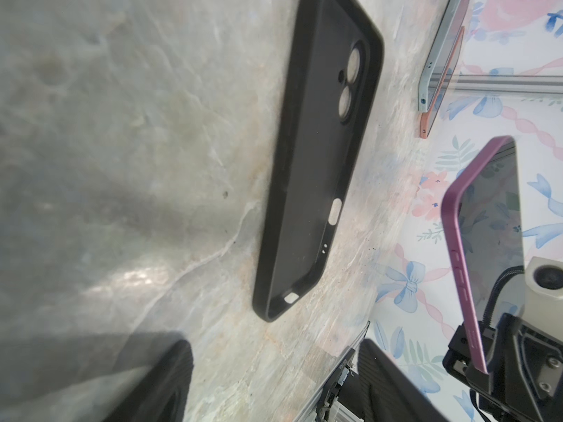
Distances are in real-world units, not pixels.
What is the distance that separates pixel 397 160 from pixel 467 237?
23.0 cm

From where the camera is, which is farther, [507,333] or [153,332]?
[507,333]

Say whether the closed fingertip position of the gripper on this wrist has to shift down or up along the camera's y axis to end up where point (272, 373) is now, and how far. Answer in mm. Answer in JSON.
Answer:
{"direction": "down", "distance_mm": 68}

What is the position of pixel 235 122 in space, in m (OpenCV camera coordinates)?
(-0.016, -0.028, 0.082)

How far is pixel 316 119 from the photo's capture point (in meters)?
0.12

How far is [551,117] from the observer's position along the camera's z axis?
626mm

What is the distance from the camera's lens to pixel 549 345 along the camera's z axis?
0.19 meters

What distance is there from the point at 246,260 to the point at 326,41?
0.10 metres

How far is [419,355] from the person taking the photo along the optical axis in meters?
0.68

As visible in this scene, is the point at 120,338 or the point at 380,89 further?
the point at 380,89

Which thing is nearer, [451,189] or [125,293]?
[125,293]

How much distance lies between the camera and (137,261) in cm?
6.7

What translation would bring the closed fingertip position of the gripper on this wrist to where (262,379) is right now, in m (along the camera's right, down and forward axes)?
(-0.010, 0.064, 0.079)

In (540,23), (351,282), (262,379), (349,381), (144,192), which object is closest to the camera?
(144,192)

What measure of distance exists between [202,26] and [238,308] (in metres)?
0.11

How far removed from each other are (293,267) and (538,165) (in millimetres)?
811

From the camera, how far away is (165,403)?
0.07m

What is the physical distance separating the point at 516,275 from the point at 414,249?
59.9 cm

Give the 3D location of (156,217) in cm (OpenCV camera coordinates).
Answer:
(-3.7, 0.2, 6.8)

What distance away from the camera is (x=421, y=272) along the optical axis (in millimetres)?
711

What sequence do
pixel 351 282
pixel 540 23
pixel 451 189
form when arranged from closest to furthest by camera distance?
pixel 451 189 < pixel 351 282 < pixel 540 23

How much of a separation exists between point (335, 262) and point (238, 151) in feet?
0.58

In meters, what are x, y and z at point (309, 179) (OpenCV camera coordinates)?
(0.016, -0.016, 0.136)

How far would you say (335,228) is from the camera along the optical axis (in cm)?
17.2

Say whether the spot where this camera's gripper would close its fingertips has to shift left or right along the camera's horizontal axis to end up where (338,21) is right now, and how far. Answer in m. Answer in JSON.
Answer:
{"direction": "right", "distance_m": 0.030}

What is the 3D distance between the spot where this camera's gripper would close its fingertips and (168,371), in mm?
38

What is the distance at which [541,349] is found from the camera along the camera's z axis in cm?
19.7
